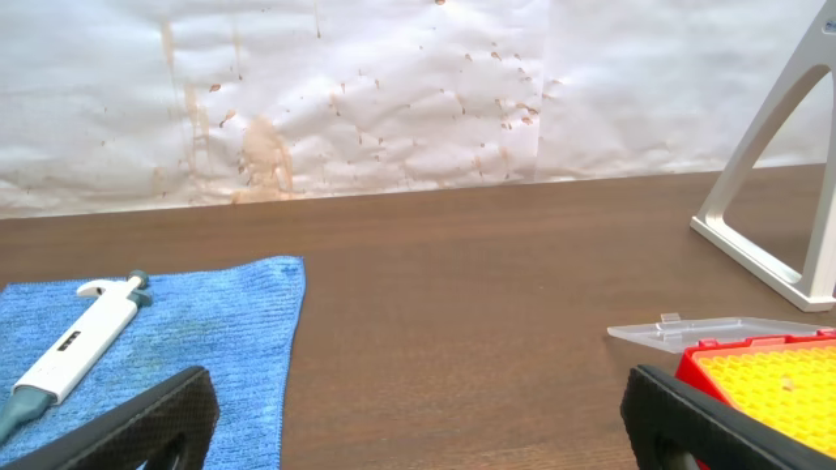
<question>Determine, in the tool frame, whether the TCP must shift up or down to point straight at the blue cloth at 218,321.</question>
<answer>down</answer>
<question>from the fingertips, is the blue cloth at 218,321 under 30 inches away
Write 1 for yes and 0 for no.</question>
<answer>1</answer>
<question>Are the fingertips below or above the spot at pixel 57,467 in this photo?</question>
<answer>above</answer>
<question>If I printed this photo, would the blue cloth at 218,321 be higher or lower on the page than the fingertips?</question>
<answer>higher</answer>
